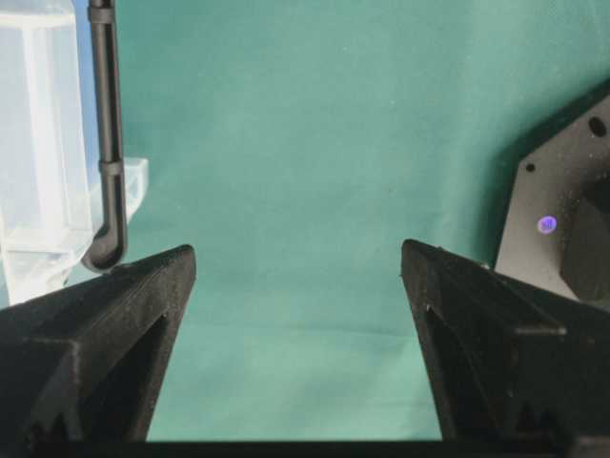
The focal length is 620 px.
**Depth to the surface at x=151, y=241, please. Reply in plain English.**
Roughly 38.4 centimetres from the viewpoint.

**How far is the surface at x=112, y=62 from me, looking through this camera? Reply in plain English.**
24.4 centimetres, roughly.

**the depth at the surface at x=423, y=149? Reply in plain English.**
The camera is 35.9 centimetres from the surface at x=423, y=149.

**I need to know: is the surface at x=25, y=277 over 37 centimetres from the camera?**
No.

**Farther one, the surface at x=87, y=120 or the surface at x=270, y=372? Reply in plain English.**
The surface at x=270, y=372 is further.

**How far off is the surface at x=85, y=215 from whoever took this picture? Reply in plain English.**
About 20.8 centimetres from the camera.

**How far is the surface at x=87, y=120 located from the surface at x=112, y=62? Reply in plain English.**
I get 2.6 centimetres.

